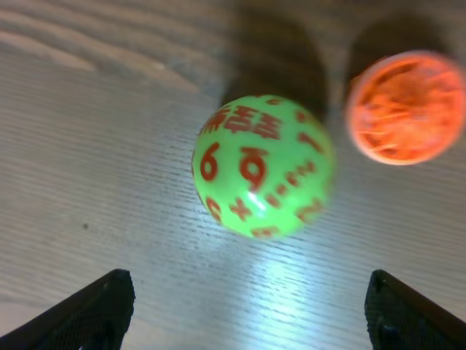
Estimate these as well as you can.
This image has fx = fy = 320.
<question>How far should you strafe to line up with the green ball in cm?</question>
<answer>0.9 centimetres right</answer>
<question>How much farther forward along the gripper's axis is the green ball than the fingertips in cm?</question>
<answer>4.1 centimetres</answer>
